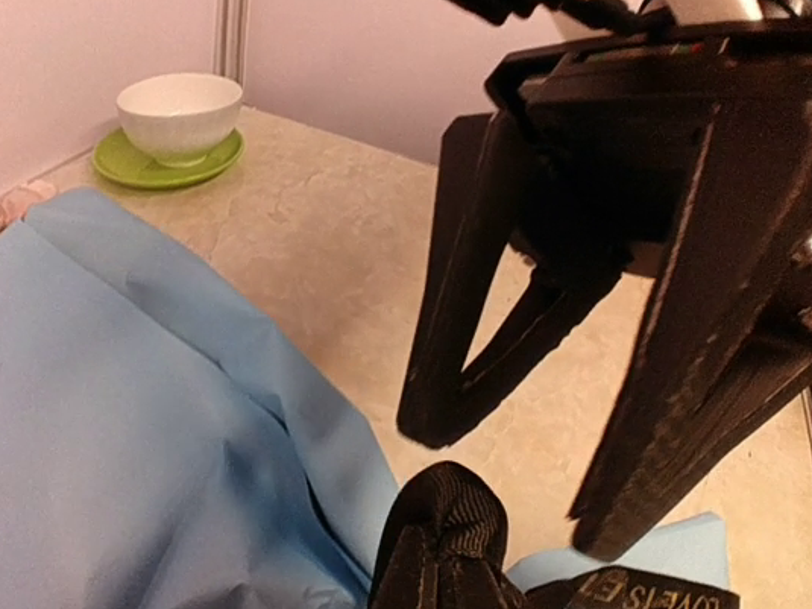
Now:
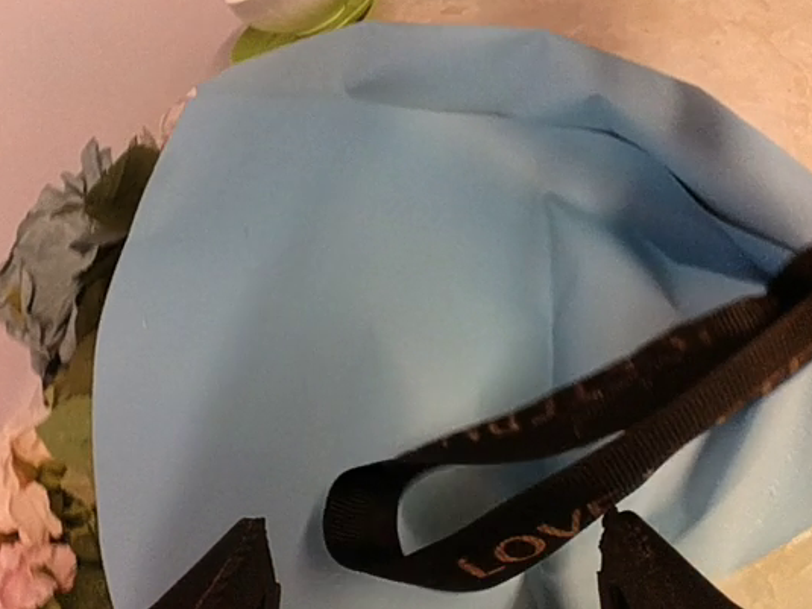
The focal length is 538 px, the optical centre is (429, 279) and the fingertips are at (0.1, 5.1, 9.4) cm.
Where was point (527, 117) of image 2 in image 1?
[234, 379]
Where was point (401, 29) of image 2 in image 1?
[184, 256]
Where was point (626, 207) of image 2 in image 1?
[267, 480]
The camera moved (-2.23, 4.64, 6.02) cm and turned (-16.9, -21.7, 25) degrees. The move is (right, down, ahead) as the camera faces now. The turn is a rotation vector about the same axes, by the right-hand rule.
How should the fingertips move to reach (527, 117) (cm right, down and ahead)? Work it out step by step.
Same point in image 1: (234, 379)
Lens distortion: too large to triangulate
Depth by eye ~ 18.2 cm
Right of the camera ~ 3.5 cm
Down from the camera ~ -5.7 cm
From the fingertips = (right, down, depth) - fingertips = (3.5, -5.7, 18.2) - (0.1, 5.1, 9.4) = (3.4, -10.8, 8.8) cm
Would closing now pinch that exact spot? no
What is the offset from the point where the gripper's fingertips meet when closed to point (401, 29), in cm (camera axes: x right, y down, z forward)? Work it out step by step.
Same point in image 1: (184, 256)
Lens distortion: too large to triangulate
Depth by eye ~ 19.6 cm
Right of the camera ~ -1.1 cm
Down from the camera ~ -9.8 cm
From the fingertips = (right, down, depth) - fingertips = (-1.1, -9.8, 19.6) - (0.1, 5.1, 9.4) = (-1.2, -14.9, 10.2) cm
Would closing now pinch that exact spot? no
